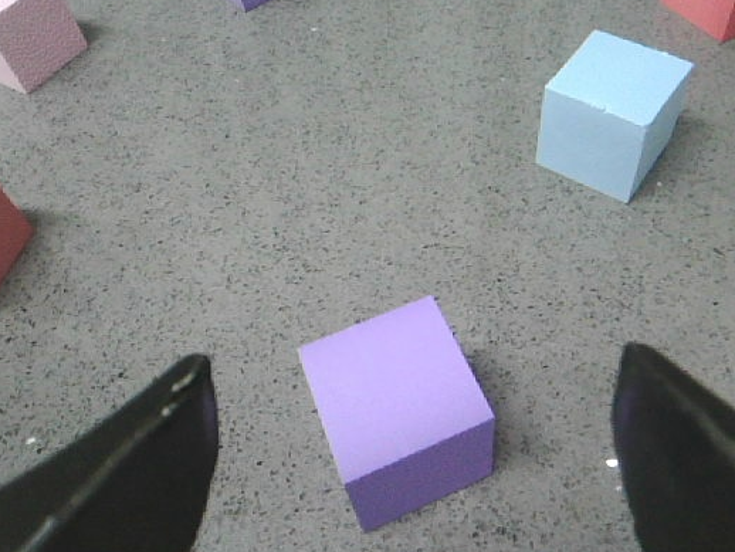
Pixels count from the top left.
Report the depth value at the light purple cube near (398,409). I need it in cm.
26.7 cm
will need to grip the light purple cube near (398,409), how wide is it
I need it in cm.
6.1 cm
